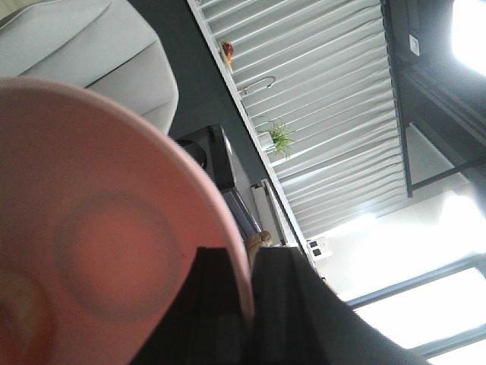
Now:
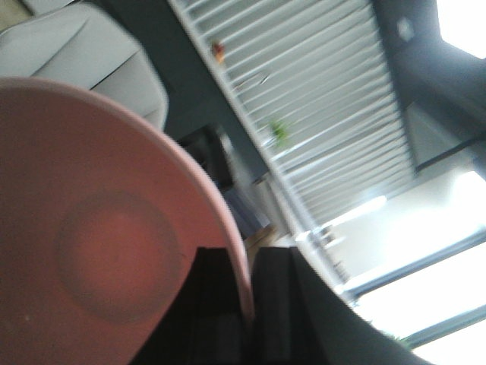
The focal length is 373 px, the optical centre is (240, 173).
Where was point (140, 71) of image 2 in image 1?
[155, 61]
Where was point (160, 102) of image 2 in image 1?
[172, 95]
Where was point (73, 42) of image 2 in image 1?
[93, 26]
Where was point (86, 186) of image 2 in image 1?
moved
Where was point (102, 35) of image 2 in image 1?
[123, 22]
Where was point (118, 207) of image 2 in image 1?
moved
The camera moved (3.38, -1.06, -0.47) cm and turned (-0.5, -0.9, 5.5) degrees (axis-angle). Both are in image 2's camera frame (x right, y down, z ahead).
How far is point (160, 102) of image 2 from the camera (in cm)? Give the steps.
Same point in image 1: (172, 95)
Lens distortion: small
Without the rotation = (172, 95) rotated by (0.5, 0.9, -5.5) degrees = (171, 98)
Parallax in x = 171 - 160 = 11 px
Pixels from centre = 171 - 240 = -69 px
Depth = (focal length * move right - pixels from centre * move ahead) / parallax = (373 * 3.38 - (-69) * (-0.47)) / 11 = (1260.74 - 32.43) / 11 = 1228.31 / 11 = 111.7 cm
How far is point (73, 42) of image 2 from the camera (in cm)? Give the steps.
Same point in image 1: (93, 26)
Lens distortion: small
Without the rotation = (93, 26) rotated by (0.5, 0.9, -5.5) degrees = (86, 38)
Parallax in x = 86 - 73 = 13 px
Pixels from centre = 86 - 240 = -154 px
Depth = (focal length * move right - pixels from centre * move ahead) / parallax = (373 * 3.38 - (-154) * (-0.47)) / 13 = (1260.74 - 72.38) / 13 = 1188.36 / 13 = 91.4 cm
